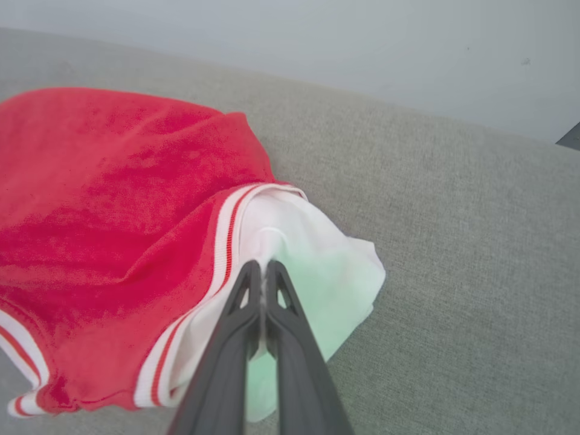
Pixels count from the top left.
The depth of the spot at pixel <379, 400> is 0.167 meters.
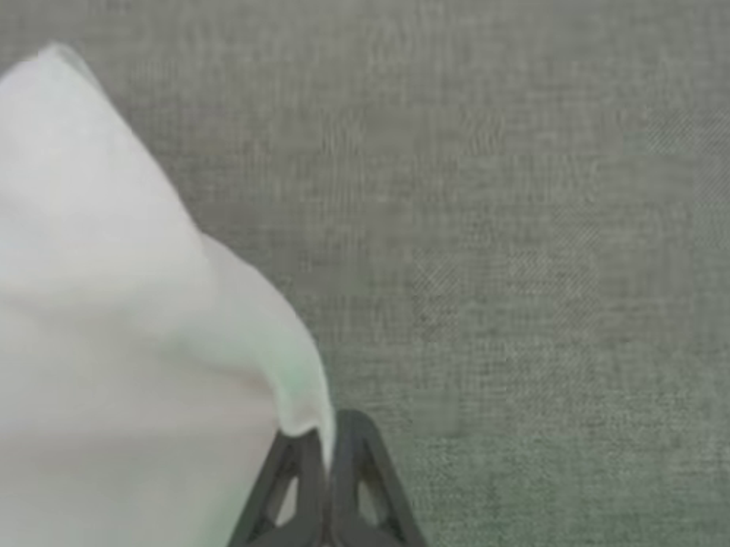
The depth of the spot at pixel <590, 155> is 0.163 meters.
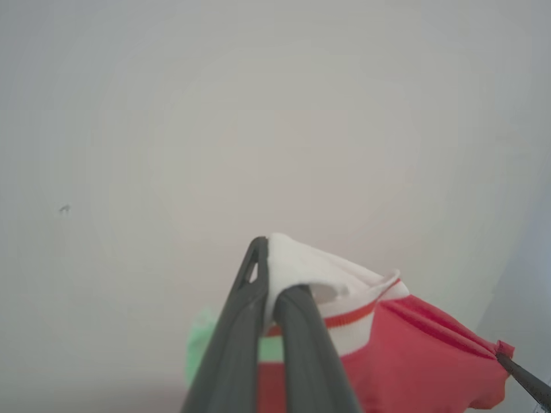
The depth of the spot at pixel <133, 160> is 0.249 meters.
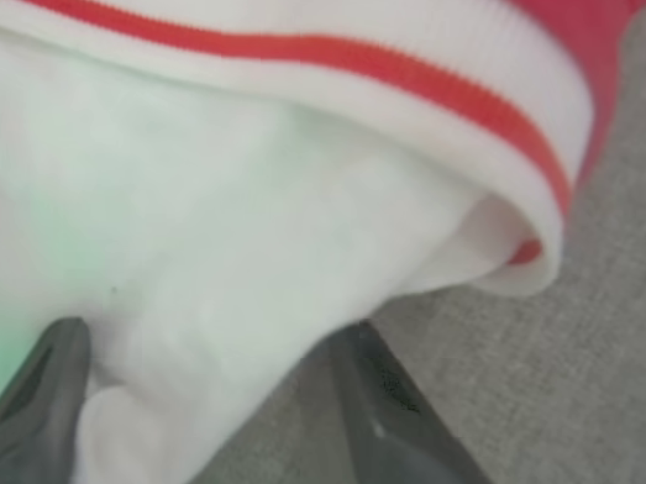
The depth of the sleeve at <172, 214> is 0.087 meters.
